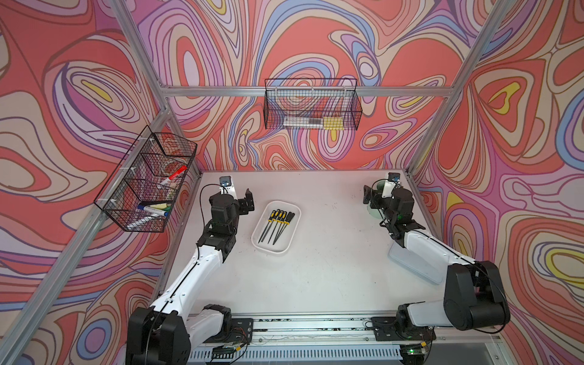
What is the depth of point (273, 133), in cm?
109.4
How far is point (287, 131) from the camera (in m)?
1.090
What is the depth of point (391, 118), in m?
1.046
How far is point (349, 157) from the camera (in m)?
1.212
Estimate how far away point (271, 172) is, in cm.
126.5
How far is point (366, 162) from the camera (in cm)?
124.2
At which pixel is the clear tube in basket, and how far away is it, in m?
(317, 122), 0.832 m
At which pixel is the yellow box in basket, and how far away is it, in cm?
(338, 122), 93.1 cm
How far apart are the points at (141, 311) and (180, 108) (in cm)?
84.7
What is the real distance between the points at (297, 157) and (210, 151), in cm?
45.9
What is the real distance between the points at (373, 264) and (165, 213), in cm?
78.3
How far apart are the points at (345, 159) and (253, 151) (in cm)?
50.2
